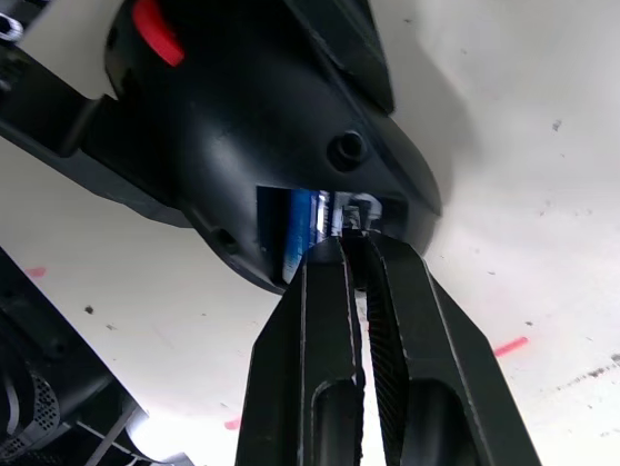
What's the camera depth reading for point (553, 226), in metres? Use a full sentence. The scene depth at point (553, 226) is 0.125 m.
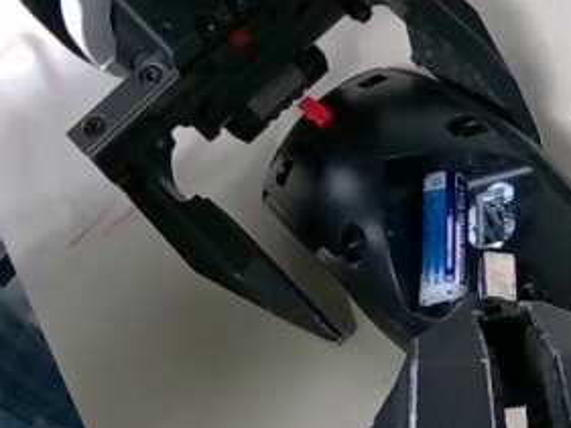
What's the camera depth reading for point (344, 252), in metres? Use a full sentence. The scene depth at point (344, 252) is 0.198 m.
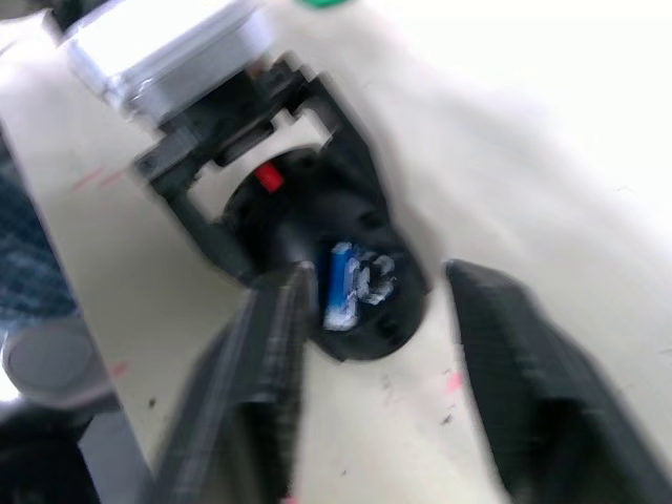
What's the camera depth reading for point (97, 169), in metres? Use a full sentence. The scene depth at point (97, 169) is 0.248 m.
